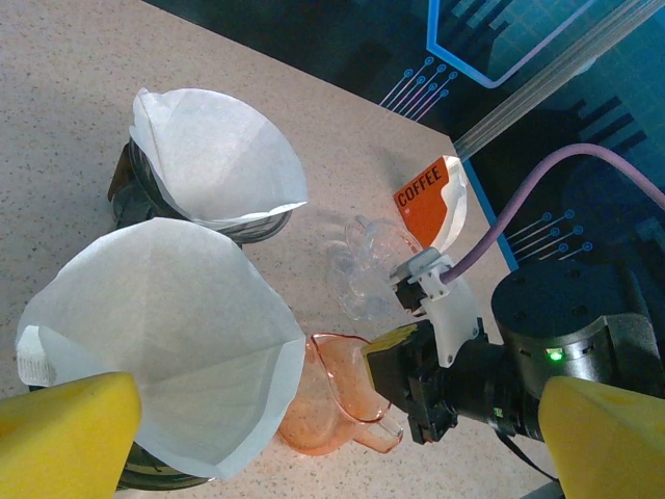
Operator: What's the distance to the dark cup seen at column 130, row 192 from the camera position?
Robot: ~0.281 m.
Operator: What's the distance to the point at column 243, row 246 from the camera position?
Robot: ~0.448 m.
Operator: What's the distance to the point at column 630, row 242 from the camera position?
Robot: ~0.708 m.
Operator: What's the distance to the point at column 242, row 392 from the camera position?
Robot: ~0.188 m.
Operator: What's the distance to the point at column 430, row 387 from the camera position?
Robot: ~0.284 m.
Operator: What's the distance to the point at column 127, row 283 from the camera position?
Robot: ~0.179 m.
